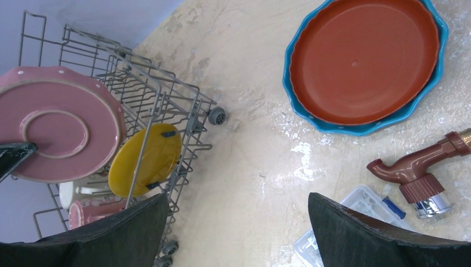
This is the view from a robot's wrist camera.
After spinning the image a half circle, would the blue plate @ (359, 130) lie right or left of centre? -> left
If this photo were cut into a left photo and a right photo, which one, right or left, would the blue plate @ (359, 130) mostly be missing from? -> left
